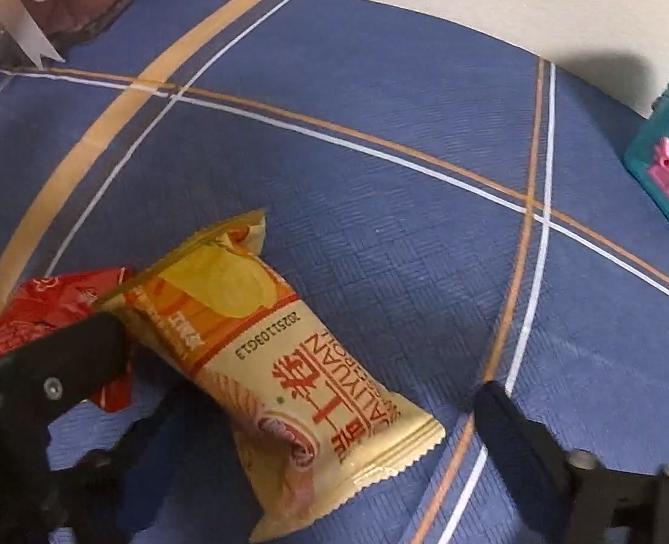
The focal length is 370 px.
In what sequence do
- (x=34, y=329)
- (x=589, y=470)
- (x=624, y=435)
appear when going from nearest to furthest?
(x=589, y=470) < (x=34, y=329) < (x=624, y=435)

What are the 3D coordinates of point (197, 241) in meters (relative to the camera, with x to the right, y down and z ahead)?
(-0.042, -0.009, 0.109)

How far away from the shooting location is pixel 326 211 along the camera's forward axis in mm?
149

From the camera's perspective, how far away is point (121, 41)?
0.692ft

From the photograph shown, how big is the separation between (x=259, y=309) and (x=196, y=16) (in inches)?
9.93

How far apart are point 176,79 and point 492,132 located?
0.18m

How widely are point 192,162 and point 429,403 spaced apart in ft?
0.47

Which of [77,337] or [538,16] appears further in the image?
[538,16]

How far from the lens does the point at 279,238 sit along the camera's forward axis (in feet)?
0.47

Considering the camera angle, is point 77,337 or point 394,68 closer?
point 77,337

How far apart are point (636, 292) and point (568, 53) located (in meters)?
0.18

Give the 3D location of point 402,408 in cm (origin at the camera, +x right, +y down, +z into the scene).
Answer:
(2.0, 3.9, 10.1)

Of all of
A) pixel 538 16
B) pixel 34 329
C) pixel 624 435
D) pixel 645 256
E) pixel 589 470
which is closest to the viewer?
pixel 589 470

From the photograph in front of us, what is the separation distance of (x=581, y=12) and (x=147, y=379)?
328 mm

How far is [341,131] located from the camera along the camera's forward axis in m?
0.17

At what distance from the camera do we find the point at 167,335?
0.09 meters

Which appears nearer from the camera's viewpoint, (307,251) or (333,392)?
(333,392)

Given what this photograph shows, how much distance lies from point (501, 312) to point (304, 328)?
0.08 meters

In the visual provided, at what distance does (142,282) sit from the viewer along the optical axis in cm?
9.9

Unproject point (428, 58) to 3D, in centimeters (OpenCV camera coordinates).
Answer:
(5.7, -13.0, 19.5)

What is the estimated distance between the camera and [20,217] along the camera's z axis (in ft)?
0.49

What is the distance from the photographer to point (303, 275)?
13.8 cm

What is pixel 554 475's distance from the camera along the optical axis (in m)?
0.06
